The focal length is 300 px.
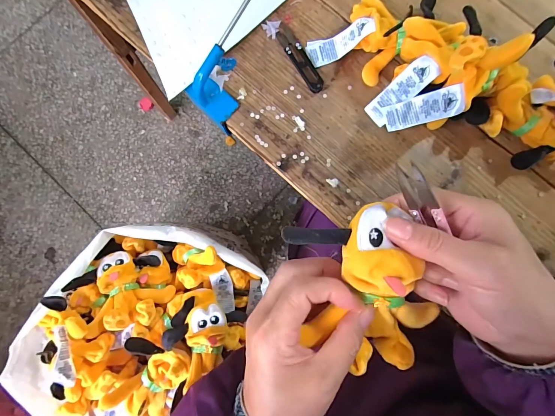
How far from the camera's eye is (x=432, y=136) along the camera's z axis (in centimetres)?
37.1

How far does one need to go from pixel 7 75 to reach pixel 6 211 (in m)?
0.465

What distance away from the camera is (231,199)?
1.004 meters

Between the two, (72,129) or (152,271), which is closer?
(152,271)

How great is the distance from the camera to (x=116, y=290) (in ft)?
1.381

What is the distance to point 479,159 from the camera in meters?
0.368

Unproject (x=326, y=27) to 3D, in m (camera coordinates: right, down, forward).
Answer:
(0.063, -0.233, 0.384)

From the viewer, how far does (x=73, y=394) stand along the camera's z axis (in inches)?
15.23

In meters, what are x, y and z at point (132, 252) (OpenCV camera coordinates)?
(-0.222, 0.068, 0.458)

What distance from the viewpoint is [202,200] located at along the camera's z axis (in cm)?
100.6

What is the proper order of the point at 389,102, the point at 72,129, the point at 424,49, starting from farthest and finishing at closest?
the point at 72,129 → the point at 389,102 → the point at 424,49

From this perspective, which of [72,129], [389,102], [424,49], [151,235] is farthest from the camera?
[72,129]

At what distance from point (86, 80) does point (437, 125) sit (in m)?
1.134

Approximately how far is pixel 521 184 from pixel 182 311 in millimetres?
465

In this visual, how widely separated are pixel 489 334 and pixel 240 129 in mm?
313

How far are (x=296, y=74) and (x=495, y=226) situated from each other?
288mm

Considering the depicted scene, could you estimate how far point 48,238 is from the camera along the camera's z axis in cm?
98.3

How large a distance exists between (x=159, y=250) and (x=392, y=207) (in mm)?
386

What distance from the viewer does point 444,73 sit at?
30.7 centimetres

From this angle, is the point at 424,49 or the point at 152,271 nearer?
the point at 424,49

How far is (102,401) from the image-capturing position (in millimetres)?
373

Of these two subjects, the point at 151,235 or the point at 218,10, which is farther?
the point at 151,235

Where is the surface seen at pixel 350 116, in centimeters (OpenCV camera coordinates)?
(9.2, -11.5, 37.3)
